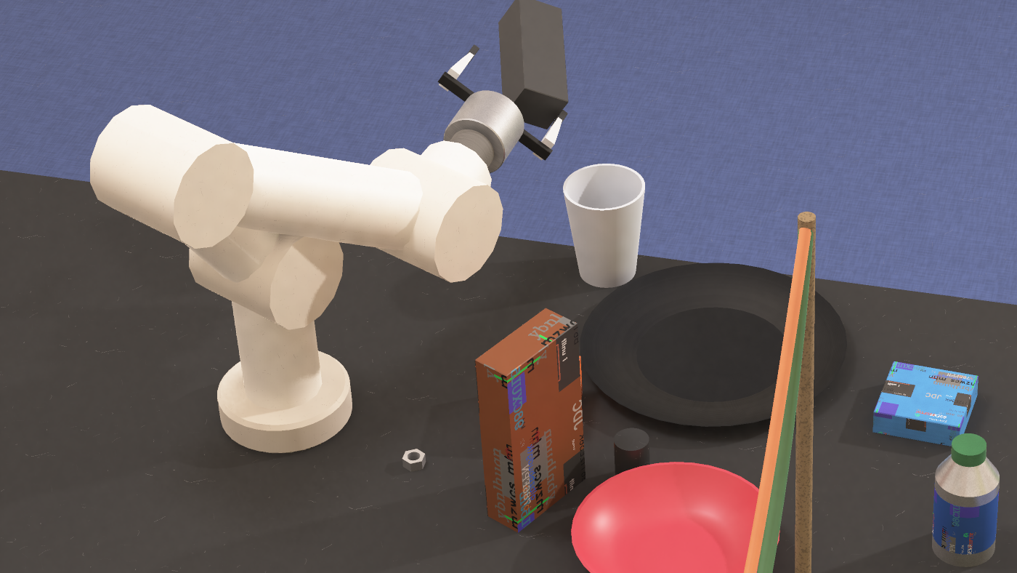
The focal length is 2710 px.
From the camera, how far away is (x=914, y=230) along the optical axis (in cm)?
431.7

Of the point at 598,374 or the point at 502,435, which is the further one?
the point at 598,374

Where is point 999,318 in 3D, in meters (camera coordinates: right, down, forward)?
(0.485, 0.032, 2.684)

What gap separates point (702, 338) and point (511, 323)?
0.640 ft

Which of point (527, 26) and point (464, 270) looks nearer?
point (464, 270)

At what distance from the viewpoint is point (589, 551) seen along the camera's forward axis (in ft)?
7.922

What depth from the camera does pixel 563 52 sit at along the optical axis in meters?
2.752

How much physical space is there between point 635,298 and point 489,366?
381 mm

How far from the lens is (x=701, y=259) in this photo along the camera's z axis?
4.287 metres

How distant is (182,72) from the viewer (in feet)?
15.840

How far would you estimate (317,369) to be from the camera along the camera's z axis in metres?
2.588

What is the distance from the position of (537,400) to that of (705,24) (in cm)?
253.2

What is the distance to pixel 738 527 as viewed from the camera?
2.444 meters

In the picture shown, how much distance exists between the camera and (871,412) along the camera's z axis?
8.461 feet

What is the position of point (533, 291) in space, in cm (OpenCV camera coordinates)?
(2.6, 0.5, 276.4)

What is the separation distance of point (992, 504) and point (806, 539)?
0.662ft

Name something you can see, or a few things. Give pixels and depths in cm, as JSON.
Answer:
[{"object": "block", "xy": [534, 60], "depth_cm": 272.4}, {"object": "plate", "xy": [702, 343], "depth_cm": 267.3}]

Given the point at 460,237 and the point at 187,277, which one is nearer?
the point at 460,237
